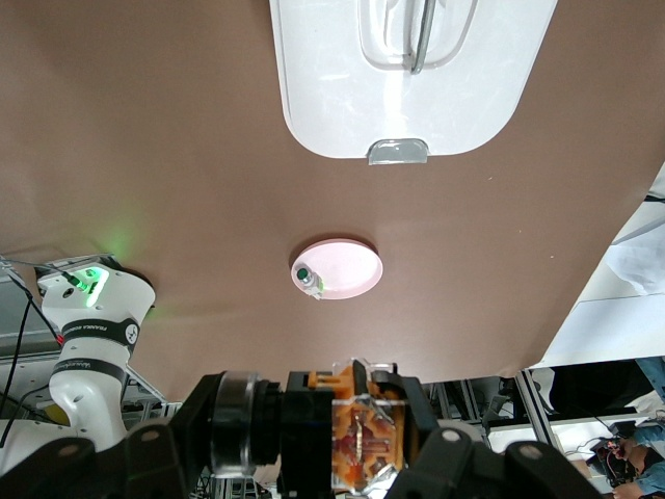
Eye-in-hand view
Depth to the orange switch at (x=362, y=436), please. (in m) Roughly is fine.
0.13

Depth to point (x=410, y=78), please. (in m) Roughly is fine.
0.37

Depth to point (x=497, y=86), please. (in m) Roughly is fine.
0.38

Depth to point (x=261, y=115), please. (in m) Roughly is fine.
0.56

Depth to point (x=204, y=357), please. (in m) Roughly is fine.
1.09

Depth to point (x=386, y=143), please. (in m) Roughly is fine.
0.42

Work out how far point (x=313, y=69) is from the camera's viewpoint. (in m) Roughly is fine.
0.36

